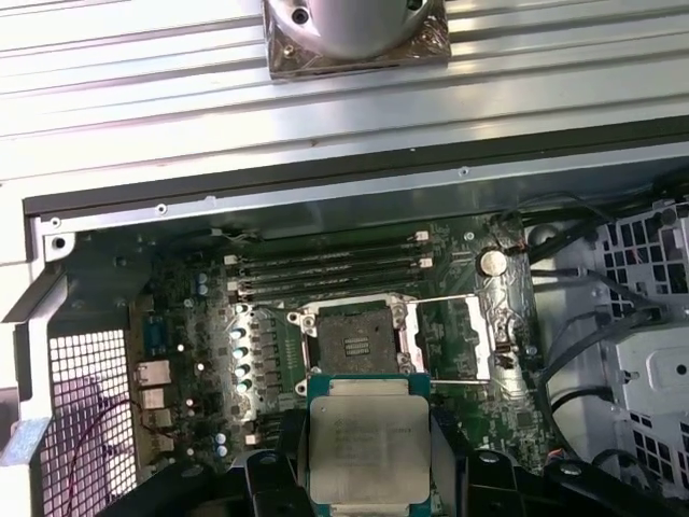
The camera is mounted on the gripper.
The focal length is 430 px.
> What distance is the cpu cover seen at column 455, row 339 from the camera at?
33 cm
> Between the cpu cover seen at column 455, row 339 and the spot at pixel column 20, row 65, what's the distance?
44 cm
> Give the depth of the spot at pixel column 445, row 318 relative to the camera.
33 cm
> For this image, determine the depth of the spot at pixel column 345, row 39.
34 cm
